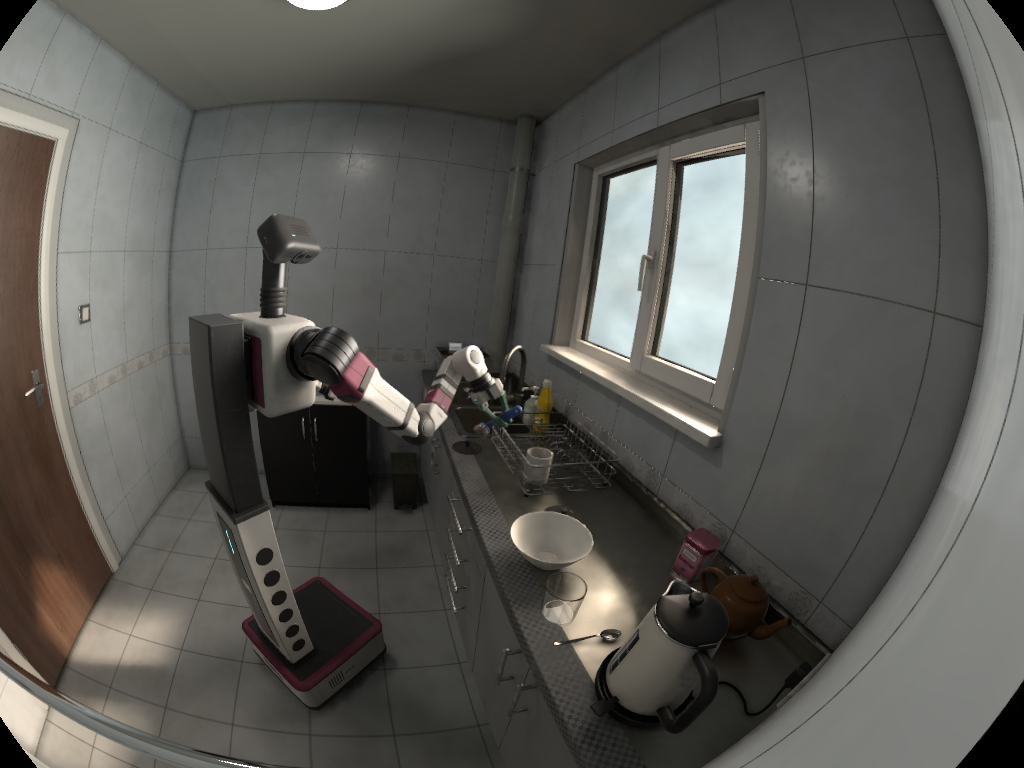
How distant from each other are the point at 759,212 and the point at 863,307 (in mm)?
360

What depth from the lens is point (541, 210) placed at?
1934 millimetres

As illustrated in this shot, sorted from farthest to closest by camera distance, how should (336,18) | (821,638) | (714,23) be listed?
1. (336,18)
2. (714,23)
3. (821,638)

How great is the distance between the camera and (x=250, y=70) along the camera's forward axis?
1051 mm

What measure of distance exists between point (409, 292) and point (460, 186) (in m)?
0.735

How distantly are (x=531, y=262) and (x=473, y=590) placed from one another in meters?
1.721

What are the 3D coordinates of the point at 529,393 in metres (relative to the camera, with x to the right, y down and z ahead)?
(0.094, 0.051, 1.982)

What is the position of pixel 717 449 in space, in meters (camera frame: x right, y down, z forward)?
(0.523, 0.167, 0.827)

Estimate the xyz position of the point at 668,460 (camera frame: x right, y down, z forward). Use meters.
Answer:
(0.460, 0.225, 1.001)

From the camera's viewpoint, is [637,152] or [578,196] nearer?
[637,152]

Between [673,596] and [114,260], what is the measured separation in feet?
8.160

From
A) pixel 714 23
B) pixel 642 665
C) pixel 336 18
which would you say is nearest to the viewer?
pixel 642 665

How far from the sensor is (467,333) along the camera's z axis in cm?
233.3

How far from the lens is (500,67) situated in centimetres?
131.0

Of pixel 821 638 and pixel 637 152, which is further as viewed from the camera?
pixel 637 152

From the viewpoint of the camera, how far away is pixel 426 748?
0.773 m

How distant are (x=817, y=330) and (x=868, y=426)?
224 millimetres

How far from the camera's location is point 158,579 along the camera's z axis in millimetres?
1013

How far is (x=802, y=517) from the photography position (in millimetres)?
569

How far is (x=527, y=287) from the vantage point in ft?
6.929

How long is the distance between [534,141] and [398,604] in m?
2.751

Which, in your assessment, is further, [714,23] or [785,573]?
[714,23]

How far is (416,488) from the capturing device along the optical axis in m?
2.108
